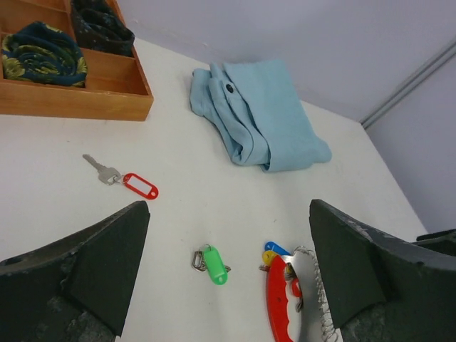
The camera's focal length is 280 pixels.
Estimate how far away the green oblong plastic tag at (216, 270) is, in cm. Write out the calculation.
Physical size ≈ 4.7 cm
Edge pixels: (207, 247), (222, 284)
Size in pixels = sqrt((222 - 207)^2 + (284 - 247)^2) = 40 px
Distance = focal length * physical size / size in pixels = 280 * 4.7 / 40 = 32.9 cm
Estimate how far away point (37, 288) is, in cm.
6.3
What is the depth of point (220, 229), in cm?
38.3
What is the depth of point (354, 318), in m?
0.095
